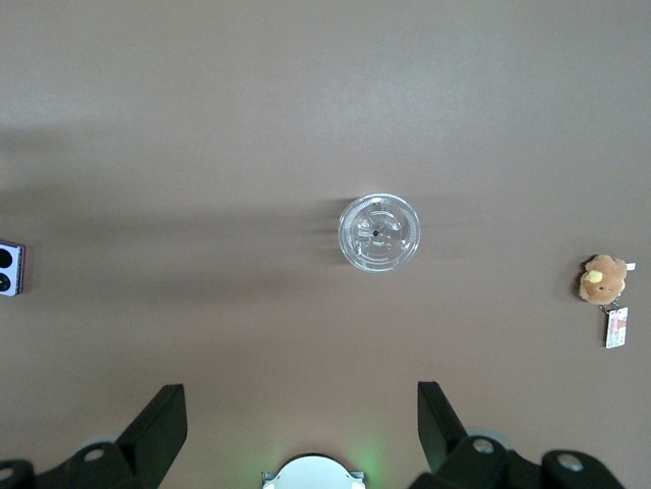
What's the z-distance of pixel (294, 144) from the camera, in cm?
Roughly 58.5 centimetres.
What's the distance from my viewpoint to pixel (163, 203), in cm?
Roughly 60.7 centimetres.
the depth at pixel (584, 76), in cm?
Roughly 55.9 centimetres.
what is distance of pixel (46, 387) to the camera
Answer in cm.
Roughly 68.5 centimetres.
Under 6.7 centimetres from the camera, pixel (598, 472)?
No.
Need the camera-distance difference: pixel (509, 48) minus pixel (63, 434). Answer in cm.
Roughly -15.7 centimetres.
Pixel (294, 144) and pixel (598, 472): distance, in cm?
Roughly 54.5 centimetres.
